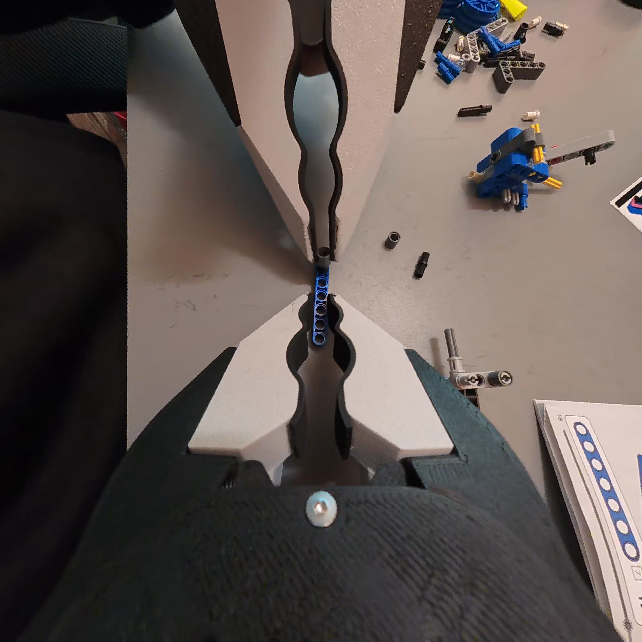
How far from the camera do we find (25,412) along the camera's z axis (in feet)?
0.398

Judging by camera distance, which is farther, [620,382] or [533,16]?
[533,16]

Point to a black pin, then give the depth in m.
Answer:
[421,264], 0.162 m

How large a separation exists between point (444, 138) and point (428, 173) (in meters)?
0.035

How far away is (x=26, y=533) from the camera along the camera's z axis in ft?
0.400

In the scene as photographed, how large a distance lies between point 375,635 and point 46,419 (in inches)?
6.47

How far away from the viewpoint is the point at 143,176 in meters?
0.169

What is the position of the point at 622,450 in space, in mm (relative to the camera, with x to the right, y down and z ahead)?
(153, 66, 136)

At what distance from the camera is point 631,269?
0.177m

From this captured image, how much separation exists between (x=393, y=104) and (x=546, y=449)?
18.1 centimetres

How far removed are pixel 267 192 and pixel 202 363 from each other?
0.113 m

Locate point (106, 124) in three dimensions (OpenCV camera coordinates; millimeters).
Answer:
(-559, -512, 703)

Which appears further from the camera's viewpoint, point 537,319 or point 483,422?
point 537,319

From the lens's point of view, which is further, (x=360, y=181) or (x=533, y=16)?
(x=533, y=16)

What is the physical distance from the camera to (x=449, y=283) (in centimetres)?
16.5

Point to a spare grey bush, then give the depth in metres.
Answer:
(392, 240), 0.169 metres

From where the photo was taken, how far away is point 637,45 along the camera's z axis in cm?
24.2

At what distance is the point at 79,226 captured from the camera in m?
0.153

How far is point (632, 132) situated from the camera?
21.2 cm
